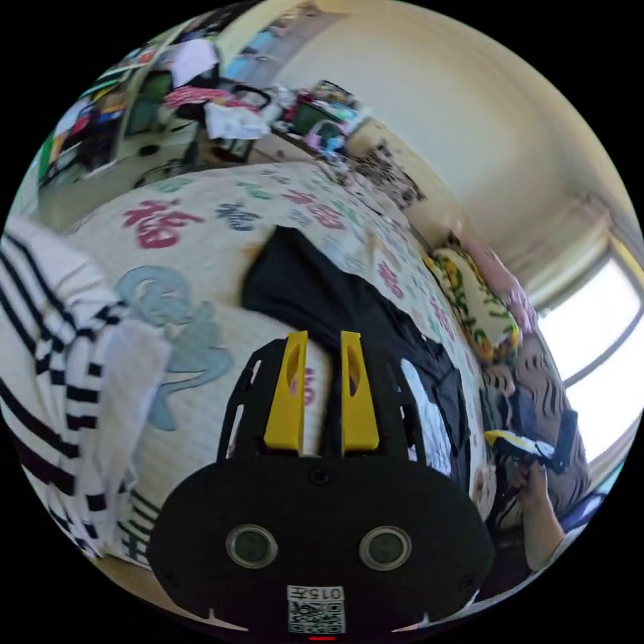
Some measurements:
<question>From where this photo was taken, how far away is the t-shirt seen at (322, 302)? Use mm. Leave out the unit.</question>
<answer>322</answer>
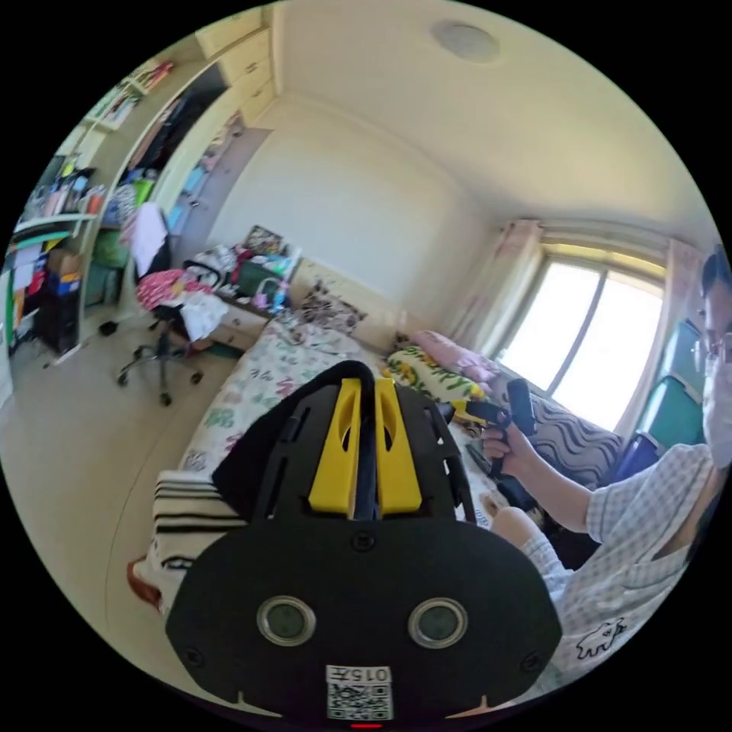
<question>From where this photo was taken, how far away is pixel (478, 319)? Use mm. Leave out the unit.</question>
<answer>2546</answer>
